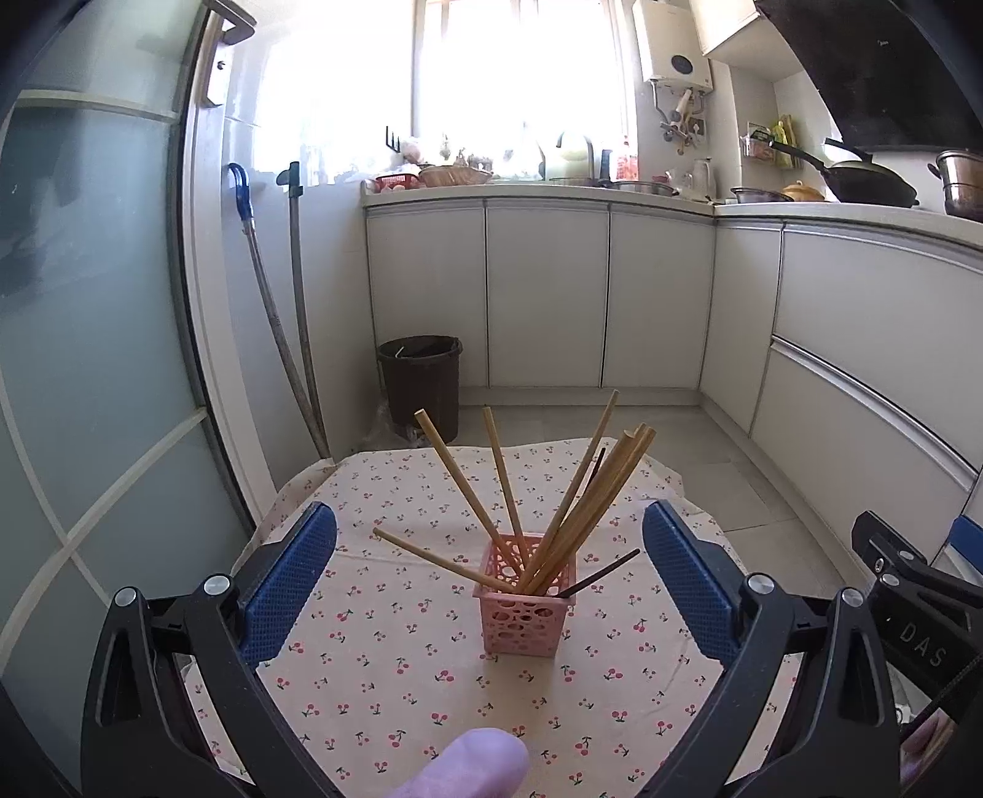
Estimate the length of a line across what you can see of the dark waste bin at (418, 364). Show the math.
Physical span ≈ 21.2 cm
Edges: (385, 385), (457, 389)
Span in pixels = √((457 − 385)² + (389 − 385)²) = 72 px
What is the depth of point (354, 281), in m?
1.080
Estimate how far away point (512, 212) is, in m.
1.091
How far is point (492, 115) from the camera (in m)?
1.472
